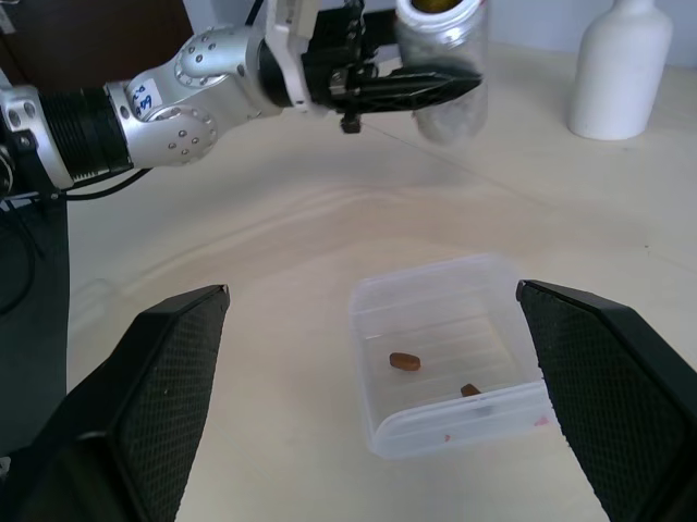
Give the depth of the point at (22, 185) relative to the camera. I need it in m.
About 0.26 m from the camera.
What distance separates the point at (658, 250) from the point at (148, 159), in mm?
Close to 363 mm.
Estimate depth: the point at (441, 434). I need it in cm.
About 21 cm.
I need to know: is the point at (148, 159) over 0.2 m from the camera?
Yes
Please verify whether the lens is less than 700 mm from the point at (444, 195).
Yes
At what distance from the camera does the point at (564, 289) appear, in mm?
About 89 mm.
